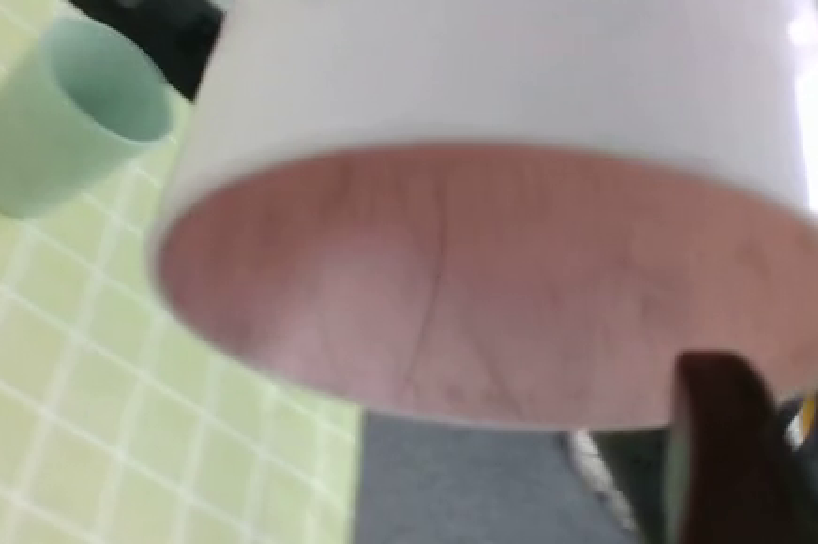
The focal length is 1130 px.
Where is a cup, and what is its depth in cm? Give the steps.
Location: (87, 89)
Opposite edges: (7, 79), (114, 170)
Apparent span = sqrt((114 - 7)^2 + (170 - 79)^2) = 140 px
True span ≈ 6.9 cm
Depth = focal length * true span / apparent span = 1130 * 6.9 / 140 = 55.7 cm
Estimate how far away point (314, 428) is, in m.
0.70
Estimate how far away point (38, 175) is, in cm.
58.5
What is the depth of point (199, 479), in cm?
59.9
